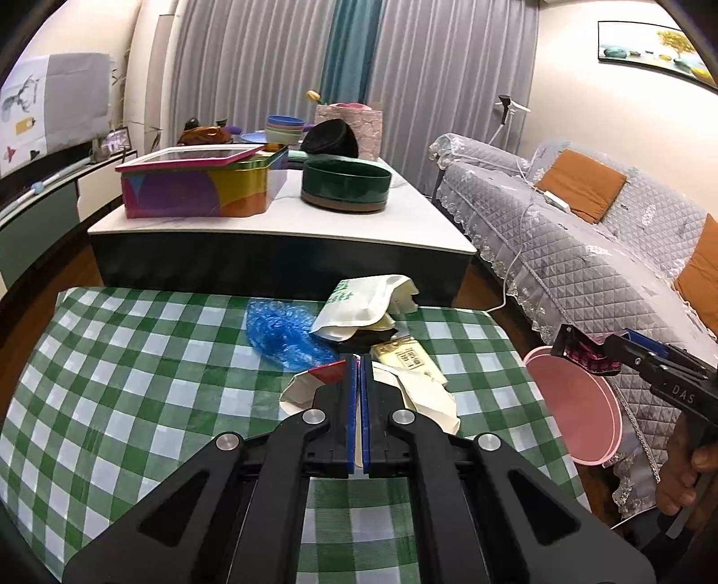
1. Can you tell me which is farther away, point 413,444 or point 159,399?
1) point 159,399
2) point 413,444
1
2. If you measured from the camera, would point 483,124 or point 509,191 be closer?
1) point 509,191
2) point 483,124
1
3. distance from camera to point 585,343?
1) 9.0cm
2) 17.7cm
2
